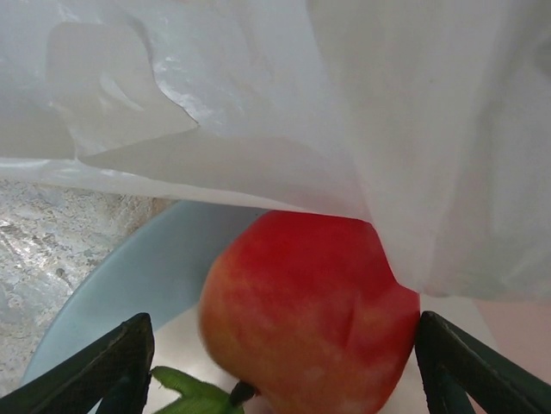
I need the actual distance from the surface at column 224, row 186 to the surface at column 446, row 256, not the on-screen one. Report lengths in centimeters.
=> 8.8
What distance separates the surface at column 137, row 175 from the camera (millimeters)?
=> 116
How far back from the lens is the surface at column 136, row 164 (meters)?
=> 0.116
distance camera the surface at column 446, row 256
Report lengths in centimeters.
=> 12.8
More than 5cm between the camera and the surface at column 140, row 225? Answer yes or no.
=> yes
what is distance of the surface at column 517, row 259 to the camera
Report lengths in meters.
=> 0.132
